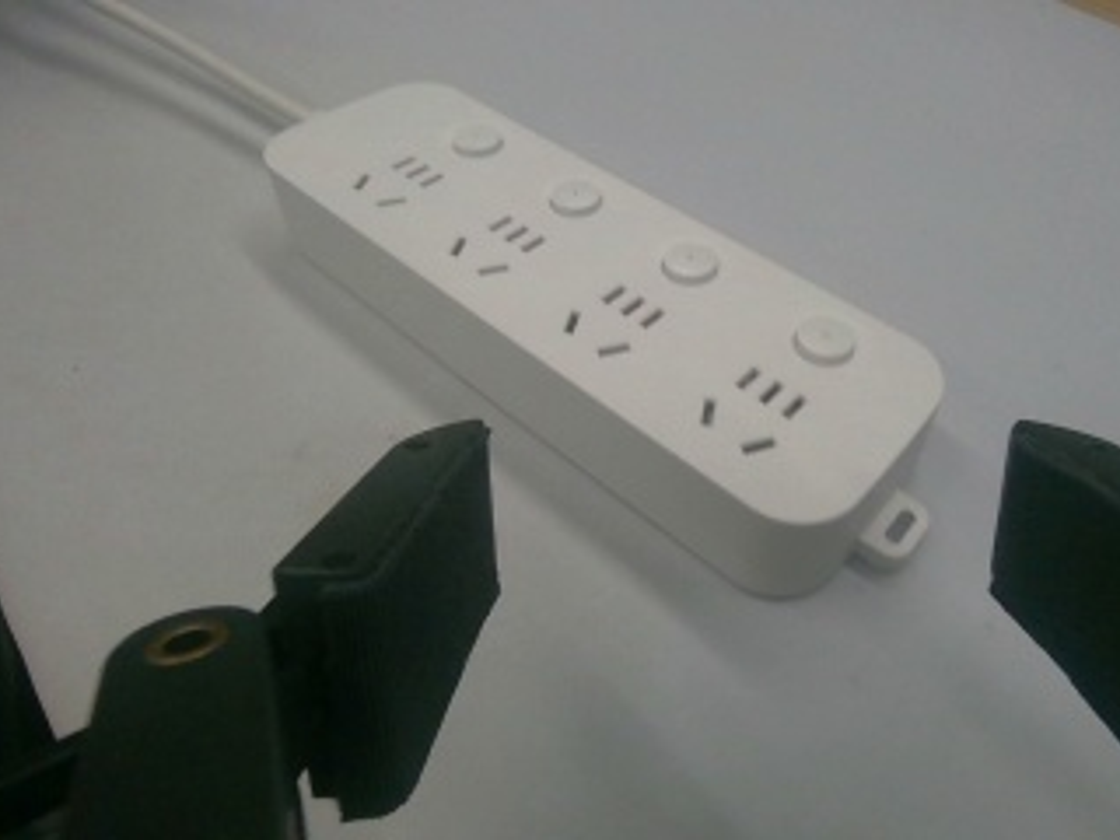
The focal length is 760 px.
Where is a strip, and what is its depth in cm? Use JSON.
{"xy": [603, 316], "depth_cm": 18.4}
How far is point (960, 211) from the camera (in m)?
0.276
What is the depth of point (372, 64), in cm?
31.8
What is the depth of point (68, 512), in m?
0.176
